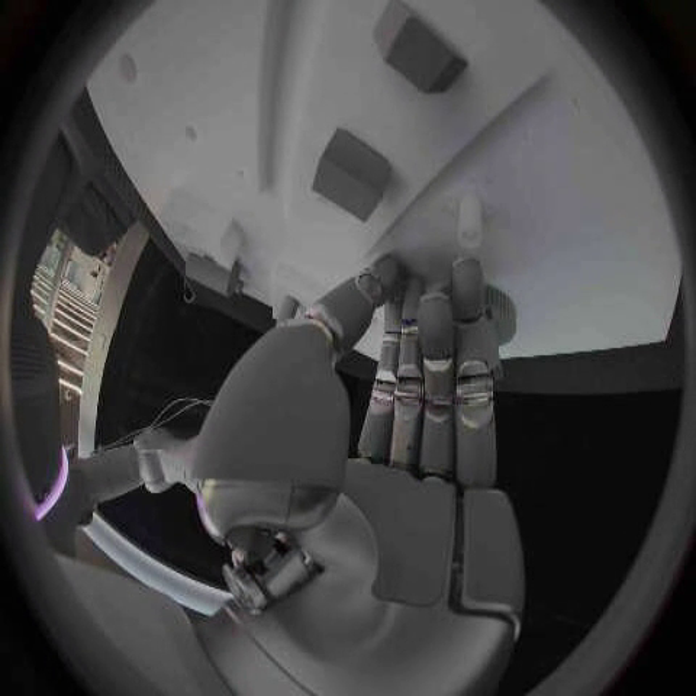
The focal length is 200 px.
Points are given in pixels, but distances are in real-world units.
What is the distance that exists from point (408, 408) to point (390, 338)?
0.038 metres

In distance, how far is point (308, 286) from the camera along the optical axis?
0.168m

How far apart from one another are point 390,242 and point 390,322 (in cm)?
4.0

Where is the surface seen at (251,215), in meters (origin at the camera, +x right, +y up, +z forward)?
(-0.066, 0.071, 0.110)

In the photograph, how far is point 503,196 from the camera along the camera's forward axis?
5.3cm

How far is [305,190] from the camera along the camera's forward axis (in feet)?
0.260

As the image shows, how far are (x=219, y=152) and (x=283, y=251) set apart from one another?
0.078m

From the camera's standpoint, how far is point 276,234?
0.123 metres

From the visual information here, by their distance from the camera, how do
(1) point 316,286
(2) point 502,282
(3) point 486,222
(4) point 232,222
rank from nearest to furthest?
(3) point 486,222
(2) point 502,282
(4) point 232,222
(1) point 316,286

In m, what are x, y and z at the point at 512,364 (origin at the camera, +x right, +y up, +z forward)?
(0.182, -0.015, 0.176)

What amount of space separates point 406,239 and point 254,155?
0.082 meters

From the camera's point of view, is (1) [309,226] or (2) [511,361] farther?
(2) [511,361]

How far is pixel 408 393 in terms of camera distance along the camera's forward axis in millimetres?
96

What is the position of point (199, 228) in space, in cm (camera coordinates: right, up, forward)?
(-12.5, 8.0, 12.2)

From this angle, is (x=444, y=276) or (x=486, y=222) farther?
(x=444, y=276)

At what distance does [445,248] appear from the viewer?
0.089 meters

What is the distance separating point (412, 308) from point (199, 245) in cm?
18.5

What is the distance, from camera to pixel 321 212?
0.295ft

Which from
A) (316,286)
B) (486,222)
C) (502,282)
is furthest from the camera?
(316,286)

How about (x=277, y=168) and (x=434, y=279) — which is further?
(x=434, y=279)

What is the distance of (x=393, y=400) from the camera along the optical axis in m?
0.104

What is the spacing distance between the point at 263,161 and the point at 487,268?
0.395 ft

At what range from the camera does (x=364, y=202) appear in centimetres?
5.5
